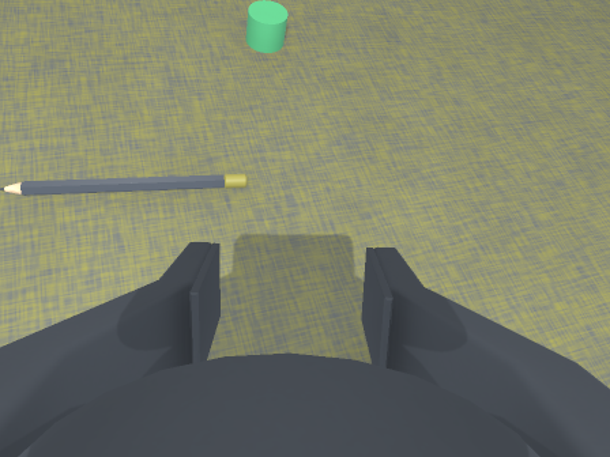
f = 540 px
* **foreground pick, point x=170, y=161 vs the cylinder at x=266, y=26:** point x=170, y=161
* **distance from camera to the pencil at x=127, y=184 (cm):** 33
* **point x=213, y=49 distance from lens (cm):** 43
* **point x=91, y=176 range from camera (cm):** 34
